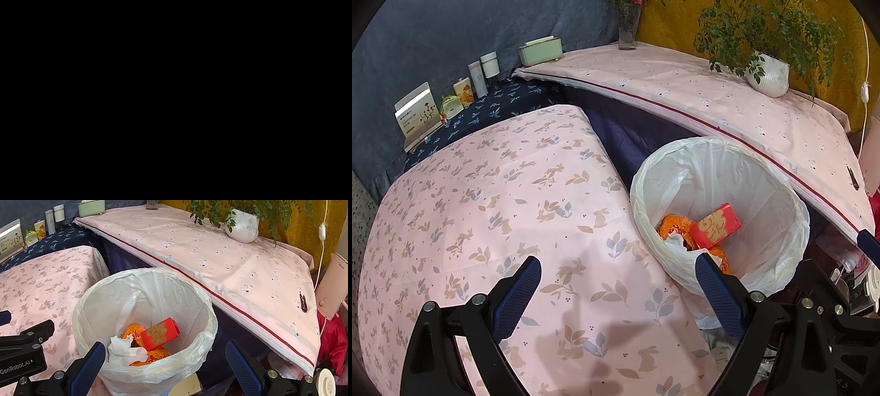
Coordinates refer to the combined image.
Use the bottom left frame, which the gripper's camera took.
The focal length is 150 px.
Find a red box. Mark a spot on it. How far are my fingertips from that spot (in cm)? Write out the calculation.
Where the fingertips would meet: at (167, 342), depth ≈ 12.9 cm
Red box: at (160, 334), depth ≈ 35.9 cm
Ahead = object depth - fingertip depth = 35.9 - 12.9 = 23.0 cm
Right of the fingertips ≈ -1.5 cm
Down from the fingertips ≈ 4.2 cm
Straight-line distance = √(ahead² + right² + down²) = √(23.0² + (-1.5)² + 4.2²) = 23.4 cm
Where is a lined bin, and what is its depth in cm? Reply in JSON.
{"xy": [141, 293], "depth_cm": 37.5}
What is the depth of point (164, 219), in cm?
71.2
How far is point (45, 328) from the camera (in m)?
0.114
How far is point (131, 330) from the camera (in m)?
0.403
